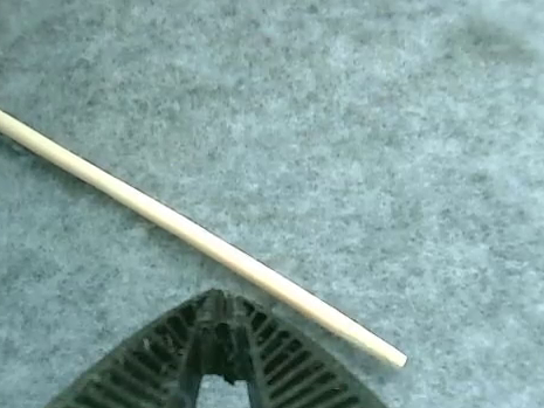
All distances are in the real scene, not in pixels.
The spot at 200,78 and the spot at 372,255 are 8 cm apart.
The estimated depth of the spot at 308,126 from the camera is 16 cm.
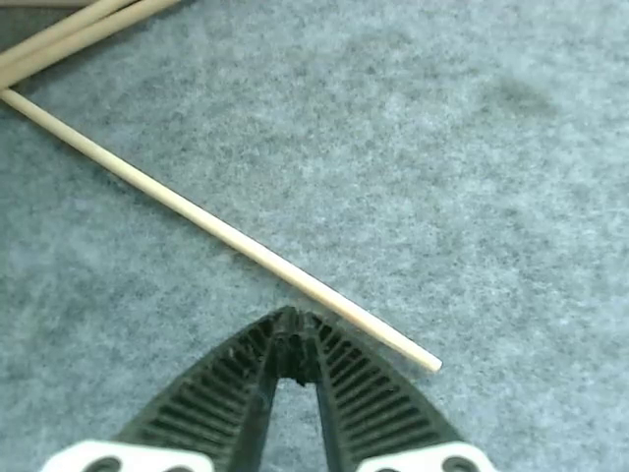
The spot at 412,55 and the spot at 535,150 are 6 cm apart.
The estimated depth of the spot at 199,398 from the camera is 9 cm.
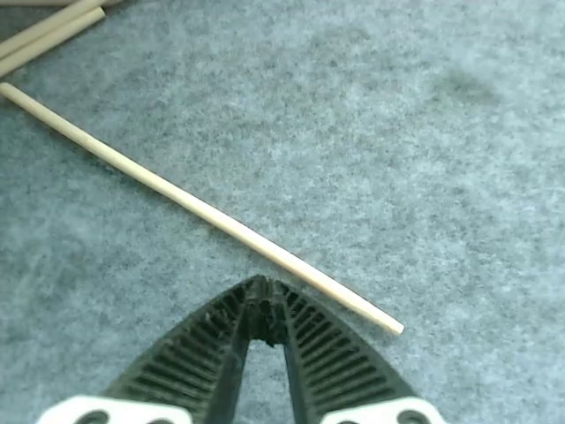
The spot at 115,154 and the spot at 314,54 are 9 cm apart.
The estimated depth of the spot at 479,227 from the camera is 15 cm.
